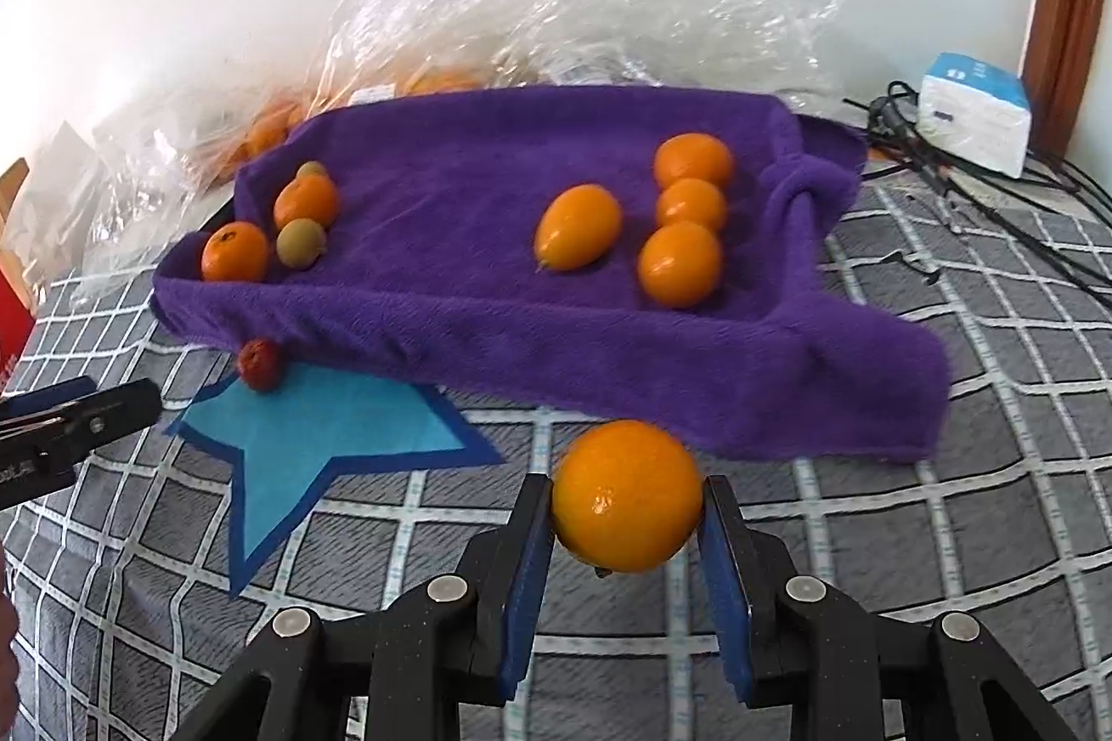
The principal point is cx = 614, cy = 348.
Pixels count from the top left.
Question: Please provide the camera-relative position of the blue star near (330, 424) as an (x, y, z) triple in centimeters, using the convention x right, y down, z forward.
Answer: (-11.5, 2.6, 18.0)

